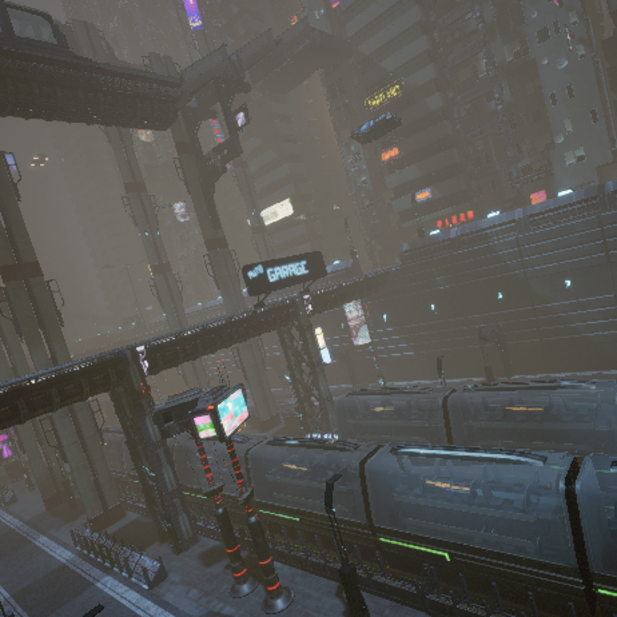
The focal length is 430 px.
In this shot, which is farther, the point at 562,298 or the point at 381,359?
the point at 381,359

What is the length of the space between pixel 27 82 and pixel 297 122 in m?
44.7

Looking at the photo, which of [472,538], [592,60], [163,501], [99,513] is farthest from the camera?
[592,60]

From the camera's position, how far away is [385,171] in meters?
54.5

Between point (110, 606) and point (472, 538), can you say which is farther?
point (110, 606)

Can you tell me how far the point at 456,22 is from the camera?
45.0 metres

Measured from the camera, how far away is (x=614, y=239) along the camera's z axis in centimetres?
2921

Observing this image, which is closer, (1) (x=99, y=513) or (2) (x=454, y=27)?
(1) (x=99, y=513)

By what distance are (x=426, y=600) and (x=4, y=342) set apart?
125 feet

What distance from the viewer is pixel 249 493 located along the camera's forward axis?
59.3 ft

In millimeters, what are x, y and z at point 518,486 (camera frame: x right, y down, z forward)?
(10596, 8954, 20408)

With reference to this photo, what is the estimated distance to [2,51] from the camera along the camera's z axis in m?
26.2

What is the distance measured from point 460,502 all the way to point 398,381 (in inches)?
1184

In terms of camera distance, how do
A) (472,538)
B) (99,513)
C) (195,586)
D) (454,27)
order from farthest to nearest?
(454,27)
(99,513)
(195,586)
(472,538)

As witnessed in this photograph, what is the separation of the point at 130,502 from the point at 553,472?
28.9 metres

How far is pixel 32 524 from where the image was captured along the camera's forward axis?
36618 millimetres

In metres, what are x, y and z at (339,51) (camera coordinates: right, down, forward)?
(3.97, -30.56, 51.24)

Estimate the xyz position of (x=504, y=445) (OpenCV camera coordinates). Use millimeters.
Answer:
(9842, 6863, 20465)

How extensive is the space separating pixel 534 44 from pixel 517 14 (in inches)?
142

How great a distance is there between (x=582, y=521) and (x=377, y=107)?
158 feet

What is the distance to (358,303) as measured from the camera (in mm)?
46658

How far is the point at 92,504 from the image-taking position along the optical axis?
1217 inches

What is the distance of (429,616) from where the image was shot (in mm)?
15058
